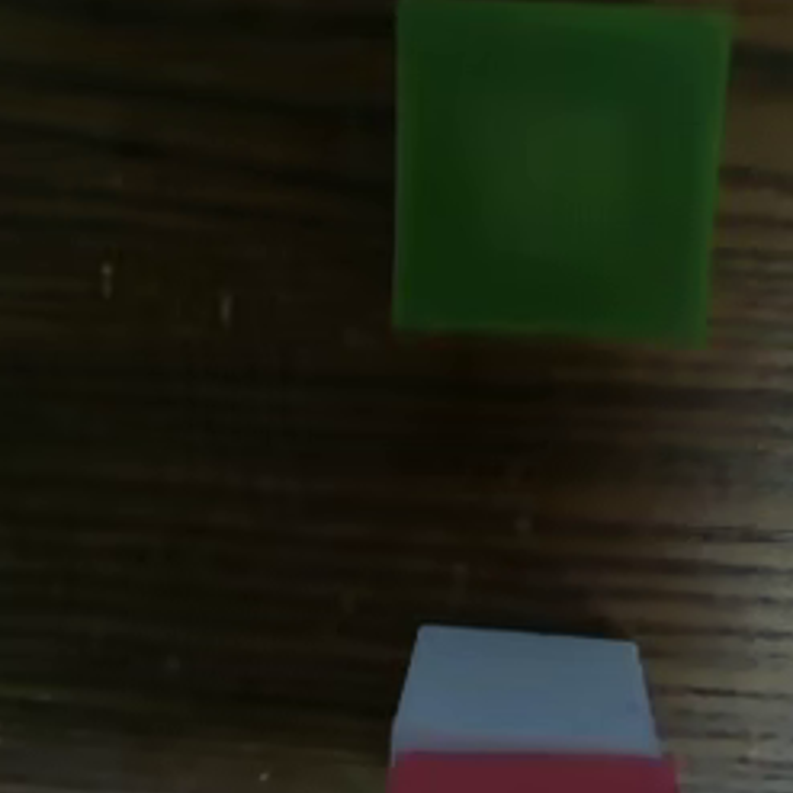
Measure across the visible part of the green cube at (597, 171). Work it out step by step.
True size ≈ 2.5 cm
Opposite edges: (397, 160), (717, 179)
Apparent size = √((717 − 397)² + (179 − 160)²) = 321 px
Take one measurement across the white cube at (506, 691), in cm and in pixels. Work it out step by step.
True size ≈ 2.5 cm
Opposite edges: (402, 691), (646, 691)
Apparent size = 646 − 402 = 244 px
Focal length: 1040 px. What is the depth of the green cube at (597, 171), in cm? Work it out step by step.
Distance from the camera = focal length × true size ÷ apparent size = 1040 × 2.5 ÷ 321 = 8.1 cm
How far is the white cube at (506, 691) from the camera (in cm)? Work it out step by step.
Distance from the camera = focal length × true size ÷ apparent size = 1040 × 2.5 ÷ 244 = 10.7 cm
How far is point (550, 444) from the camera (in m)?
0.116
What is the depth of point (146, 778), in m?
0.128
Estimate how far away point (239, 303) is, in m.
0.112
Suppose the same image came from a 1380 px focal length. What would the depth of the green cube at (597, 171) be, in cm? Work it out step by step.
Distance from the camera = focal length × true size ÷ apparent size = 1380 × 2.5 ÷ 321 = 10.7 cm
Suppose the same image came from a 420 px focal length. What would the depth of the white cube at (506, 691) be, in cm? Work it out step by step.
Distance from the camera = focal length × true size ÷ apparent size = 420 × 2.5 ÷ 244 = 4.3 cm
